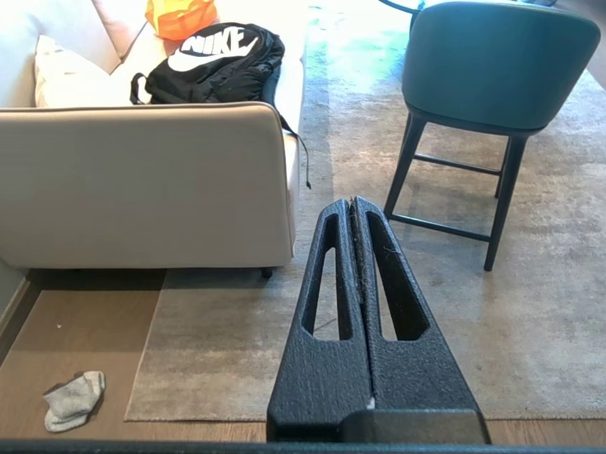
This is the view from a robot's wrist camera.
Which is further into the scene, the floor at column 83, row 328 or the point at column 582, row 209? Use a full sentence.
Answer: Given the floor at column 83, row 328 and the point at column 582, row 209, the farther one from the lens is the point at column 582, row 209.
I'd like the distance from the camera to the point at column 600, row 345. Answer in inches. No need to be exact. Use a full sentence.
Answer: The camera is separated from the point at column 600, row 345 by 45 in.
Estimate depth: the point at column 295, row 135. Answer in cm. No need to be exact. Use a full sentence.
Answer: The camera is separated from the point at column 295, row 135 by 114 cm.
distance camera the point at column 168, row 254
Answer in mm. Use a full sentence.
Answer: The distance between the lens and the point at column 168, row 254 is 1150 mm.
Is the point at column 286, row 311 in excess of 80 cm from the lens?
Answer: yes
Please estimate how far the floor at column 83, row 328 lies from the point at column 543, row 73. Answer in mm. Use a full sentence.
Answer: The straight-line distance between the floor at column 83, row 328 and the point at column 543, row 73 is 1392 mm.
